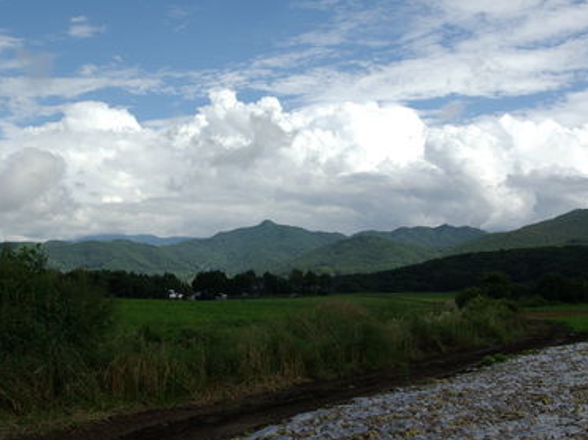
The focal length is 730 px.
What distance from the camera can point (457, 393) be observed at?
18785 mm

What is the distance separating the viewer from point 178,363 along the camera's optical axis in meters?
19.4

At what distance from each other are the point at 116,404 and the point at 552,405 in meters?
9.57

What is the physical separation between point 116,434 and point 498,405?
26.2ft

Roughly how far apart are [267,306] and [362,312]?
151 feet

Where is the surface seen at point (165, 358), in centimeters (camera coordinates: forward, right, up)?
(1916, -339, -365)

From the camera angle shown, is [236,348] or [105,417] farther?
[236,348]

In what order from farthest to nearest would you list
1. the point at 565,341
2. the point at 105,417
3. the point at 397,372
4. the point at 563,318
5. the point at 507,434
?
the point at 563,318 → the point at 565,341 → the point at 397,372 → the point at 105,417 → the point at 507,434

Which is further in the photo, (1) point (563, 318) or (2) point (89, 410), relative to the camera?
(1) point (563, 318)

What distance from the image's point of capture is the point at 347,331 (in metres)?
26.6

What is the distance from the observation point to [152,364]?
61.4ft

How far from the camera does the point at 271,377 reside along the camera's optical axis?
71.9 ft

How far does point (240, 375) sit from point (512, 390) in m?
7.24

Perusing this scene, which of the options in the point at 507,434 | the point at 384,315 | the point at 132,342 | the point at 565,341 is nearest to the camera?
the point at 507,434

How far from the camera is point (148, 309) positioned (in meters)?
60.5

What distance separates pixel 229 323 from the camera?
139 ft

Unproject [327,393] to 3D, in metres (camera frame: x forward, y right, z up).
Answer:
(20.77, 0.88, -4.81)

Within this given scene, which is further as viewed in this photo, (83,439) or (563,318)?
(563,318)

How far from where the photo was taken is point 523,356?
99.3 feet

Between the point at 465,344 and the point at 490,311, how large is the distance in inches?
262

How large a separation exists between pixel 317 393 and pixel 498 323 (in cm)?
2198

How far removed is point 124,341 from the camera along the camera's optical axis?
64.4 ft

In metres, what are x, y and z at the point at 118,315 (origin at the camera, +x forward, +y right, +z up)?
(20.06, -4.89, -2.68)
